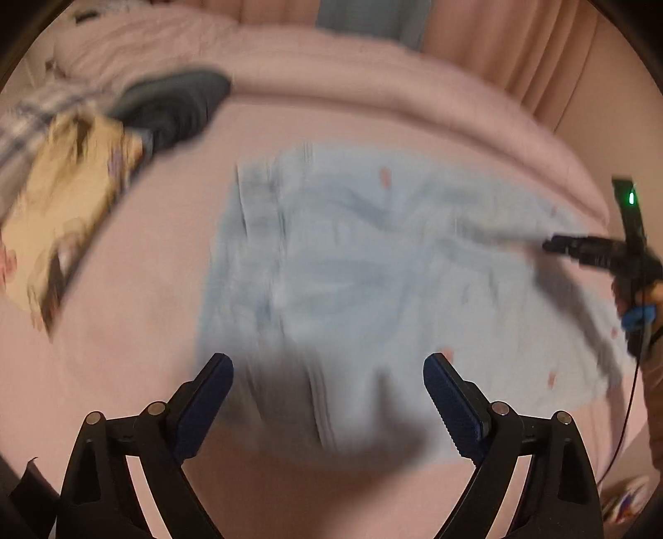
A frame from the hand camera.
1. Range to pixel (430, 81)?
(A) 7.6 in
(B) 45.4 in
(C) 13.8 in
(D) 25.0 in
(C) 13.8 in
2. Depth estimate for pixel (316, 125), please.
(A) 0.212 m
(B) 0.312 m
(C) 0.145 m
(B) 0.312 m
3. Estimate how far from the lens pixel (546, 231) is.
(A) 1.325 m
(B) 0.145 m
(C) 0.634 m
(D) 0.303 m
(D) 0.303 m
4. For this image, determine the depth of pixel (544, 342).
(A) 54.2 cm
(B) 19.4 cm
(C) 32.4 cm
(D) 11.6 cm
(B) 19.4 cm
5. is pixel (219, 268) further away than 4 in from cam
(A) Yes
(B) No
(A) Yes
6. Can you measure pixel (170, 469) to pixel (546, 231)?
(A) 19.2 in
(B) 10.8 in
(A) 19.2 in
